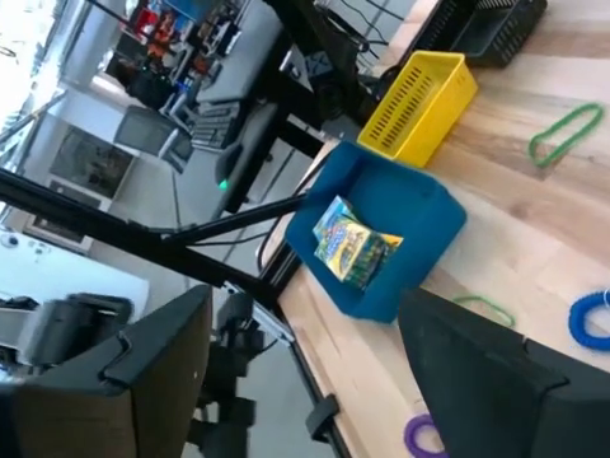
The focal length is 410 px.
> Depth to point (534, 261), please. Use millimeters.
408mm
> how far between point (484, 74) and point (118, 191)
Use millimeters.
4851mm
> Need depth of point (484, 74) from the camera. Use millimeters.
565mm
